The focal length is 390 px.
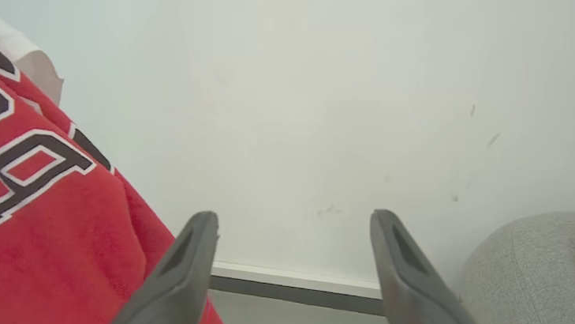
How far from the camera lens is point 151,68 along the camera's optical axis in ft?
1.916

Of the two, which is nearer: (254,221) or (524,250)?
(524,250)

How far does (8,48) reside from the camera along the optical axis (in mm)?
207

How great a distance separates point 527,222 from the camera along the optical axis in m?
0.371

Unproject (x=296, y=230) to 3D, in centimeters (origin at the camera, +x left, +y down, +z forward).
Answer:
(-1.6, 11.2, 63.1)

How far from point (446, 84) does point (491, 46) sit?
63 mm

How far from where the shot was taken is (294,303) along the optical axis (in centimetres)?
69.8

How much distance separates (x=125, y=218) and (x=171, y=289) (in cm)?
13.1

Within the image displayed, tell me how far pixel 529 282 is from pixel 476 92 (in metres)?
0.253

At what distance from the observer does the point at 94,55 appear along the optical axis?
1.971 feet

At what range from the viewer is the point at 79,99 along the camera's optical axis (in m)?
0.642

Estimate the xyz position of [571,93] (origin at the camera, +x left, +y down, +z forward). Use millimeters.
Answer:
(-336, -82, 441)

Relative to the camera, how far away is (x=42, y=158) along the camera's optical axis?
0.598 ft

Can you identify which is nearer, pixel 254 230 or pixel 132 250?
pixel 132 250

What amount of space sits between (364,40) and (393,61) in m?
0.044

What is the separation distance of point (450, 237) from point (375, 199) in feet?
0.426

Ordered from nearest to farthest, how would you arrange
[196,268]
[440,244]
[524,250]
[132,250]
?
[196,268], [132,250], [524,250], [440,244]

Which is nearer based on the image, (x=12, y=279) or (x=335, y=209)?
(x=12, y=279)

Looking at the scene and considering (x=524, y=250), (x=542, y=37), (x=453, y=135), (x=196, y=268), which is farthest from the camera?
(x=453, y=135)

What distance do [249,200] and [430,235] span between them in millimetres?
291

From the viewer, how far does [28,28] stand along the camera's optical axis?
2.004 ft

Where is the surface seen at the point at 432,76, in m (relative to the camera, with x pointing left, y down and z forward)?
(-0.180, -0.105, 0.479)

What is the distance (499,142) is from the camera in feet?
1.596
